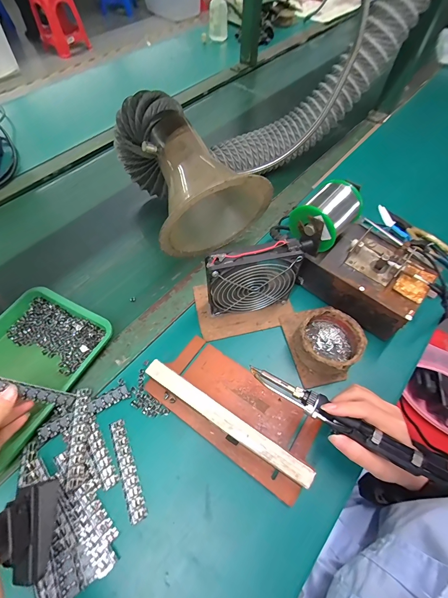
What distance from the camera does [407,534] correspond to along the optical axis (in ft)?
0.806

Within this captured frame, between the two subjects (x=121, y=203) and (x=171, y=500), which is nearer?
(x=171, y=500)

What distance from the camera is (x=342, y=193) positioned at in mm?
378

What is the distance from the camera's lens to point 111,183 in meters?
0.600

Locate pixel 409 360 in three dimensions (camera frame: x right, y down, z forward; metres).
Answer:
(0.267, 0.089, 0.406)

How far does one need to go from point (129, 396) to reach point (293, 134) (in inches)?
21.88

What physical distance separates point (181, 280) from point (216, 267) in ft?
0.504

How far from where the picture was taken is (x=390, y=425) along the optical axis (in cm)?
28.5

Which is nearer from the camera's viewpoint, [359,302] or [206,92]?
[359,302]

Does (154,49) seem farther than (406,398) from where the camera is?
Yes

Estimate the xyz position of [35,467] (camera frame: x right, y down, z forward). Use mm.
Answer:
(-213, 189, 318)

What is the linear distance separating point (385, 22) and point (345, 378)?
2.051ft

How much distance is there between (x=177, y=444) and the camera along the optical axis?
1.120ft

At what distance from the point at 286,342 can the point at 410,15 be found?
58.5 centimetres

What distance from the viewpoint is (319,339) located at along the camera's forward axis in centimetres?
40.7

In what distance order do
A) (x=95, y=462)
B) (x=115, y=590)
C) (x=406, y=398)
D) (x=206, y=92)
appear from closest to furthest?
(x=115, y=590), (x=95, y=462), (x=406, y=398), (x=206, y=92)

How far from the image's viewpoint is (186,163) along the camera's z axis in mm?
401

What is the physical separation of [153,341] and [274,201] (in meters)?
0.364

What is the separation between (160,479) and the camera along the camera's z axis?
0.324 m

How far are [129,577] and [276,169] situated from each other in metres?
0.680

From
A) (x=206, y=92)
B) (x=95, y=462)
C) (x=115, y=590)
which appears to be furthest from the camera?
(x=206, y=92)

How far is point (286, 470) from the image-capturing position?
294 mm

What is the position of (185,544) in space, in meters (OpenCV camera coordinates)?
(-0.040, 0.255, 0.293)
